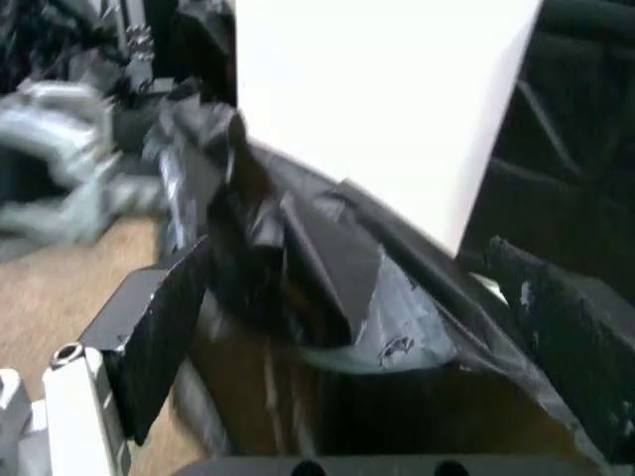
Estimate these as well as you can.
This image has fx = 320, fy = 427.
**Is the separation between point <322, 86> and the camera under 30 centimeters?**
no

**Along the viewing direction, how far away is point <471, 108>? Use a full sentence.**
In camera coordinates, point <471, 108> has a depth of 40.6 centimeters.

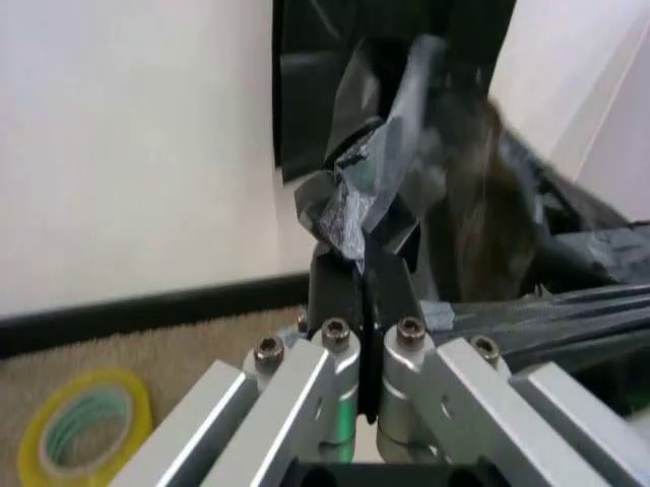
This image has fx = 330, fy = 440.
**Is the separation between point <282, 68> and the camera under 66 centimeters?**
yes

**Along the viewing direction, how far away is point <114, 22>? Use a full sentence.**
In camera coordinates, point <114, 22> has a depth of 32.4 centimeters.

